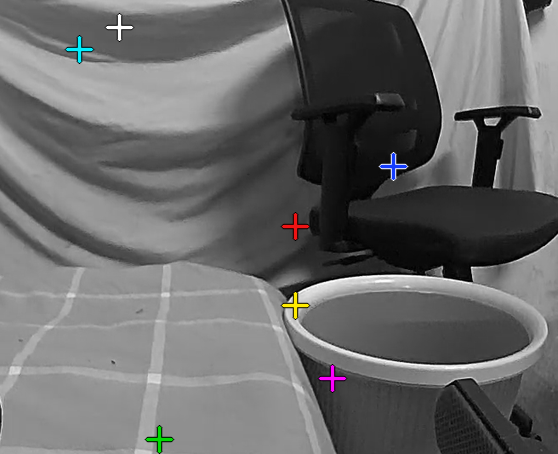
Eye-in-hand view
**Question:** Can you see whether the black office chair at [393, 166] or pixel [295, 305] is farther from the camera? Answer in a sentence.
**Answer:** My answer is the black office chair at [393, 166].

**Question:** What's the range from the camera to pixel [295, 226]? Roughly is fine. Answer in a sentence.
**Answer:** The depth is 135 centimetres.

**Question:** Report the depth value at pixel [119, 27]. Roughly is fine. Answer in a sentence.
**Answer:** I'd say 120 centimetres.

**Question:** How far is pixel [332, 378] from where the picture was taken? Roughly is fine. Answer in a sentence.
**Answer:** I'd estimate 43 centimetres.

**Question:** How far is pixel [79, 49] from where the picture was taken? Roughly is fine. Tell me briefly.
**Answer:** Roughly 120 centimetres.

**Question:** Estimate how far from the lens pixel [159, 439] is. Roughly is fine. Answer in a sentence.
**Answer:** I'd estimate 28 centimetres.

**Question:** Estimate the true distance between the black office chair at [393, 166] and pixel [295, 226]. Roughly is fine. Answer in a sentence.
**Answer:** They're about 30 centimetres apart.

